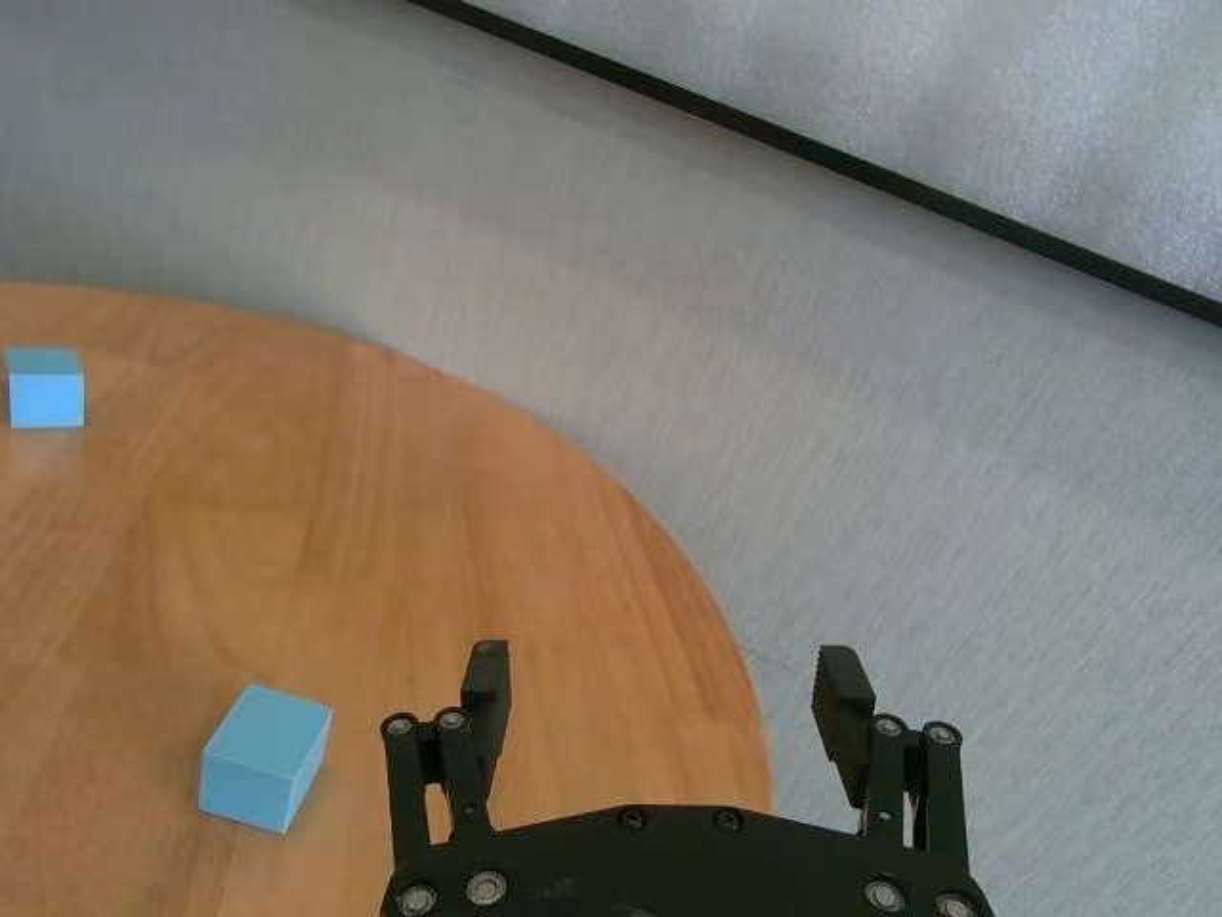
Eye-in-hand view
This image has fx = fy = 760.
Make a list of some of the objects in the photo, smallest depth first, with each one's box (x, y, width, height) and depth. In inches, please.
blue cube: [199, 684, 133, 149], 9.4 in
blue cube: [6, 348, 80, 82], 14.6 in

